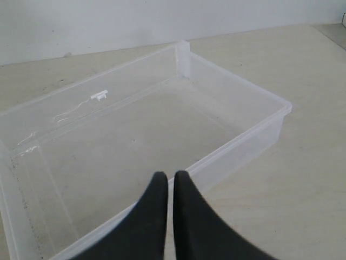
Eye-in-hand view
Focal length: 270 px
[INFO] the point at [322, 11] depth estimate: 63.5 centimetres
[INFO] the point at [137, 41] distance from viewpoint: 65.5 centimetres
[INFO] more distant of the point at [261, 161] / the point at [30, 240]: the point at [261, 161]
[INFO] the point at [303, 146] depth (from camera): 35.0 centimetres
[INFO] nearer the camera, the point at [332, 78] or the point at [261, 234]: the point at [261, 234]
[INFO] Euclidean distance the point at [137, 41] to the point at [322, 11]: 44.4 centimetres
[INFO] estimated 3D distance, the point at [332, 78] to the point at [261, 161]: 23.8 centimetres
